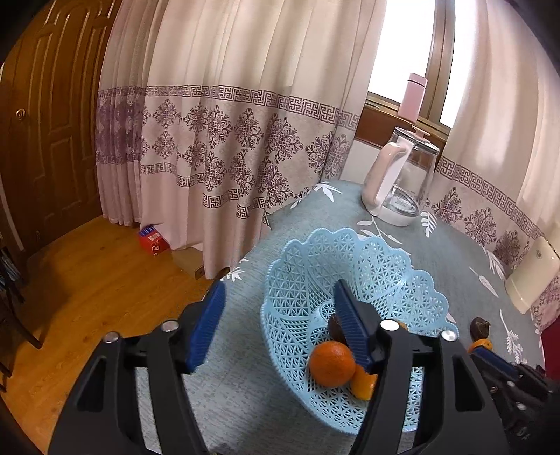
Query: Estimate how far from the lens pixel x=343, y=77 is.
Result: 0.459m.
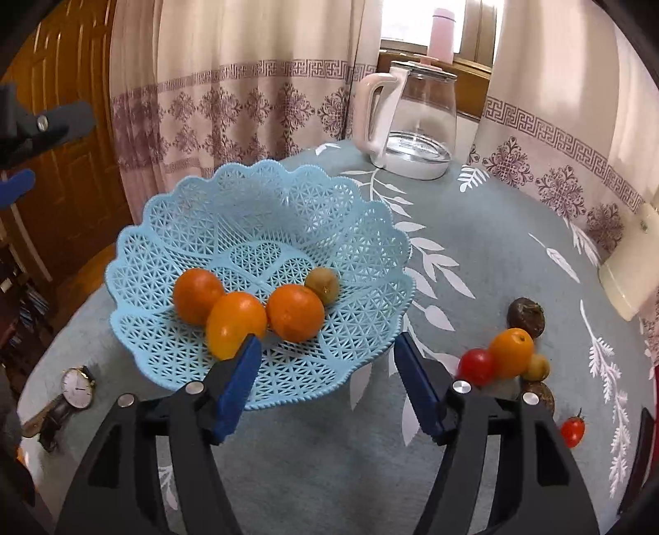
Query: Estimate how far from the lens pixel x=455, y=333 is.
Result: 0.181m.
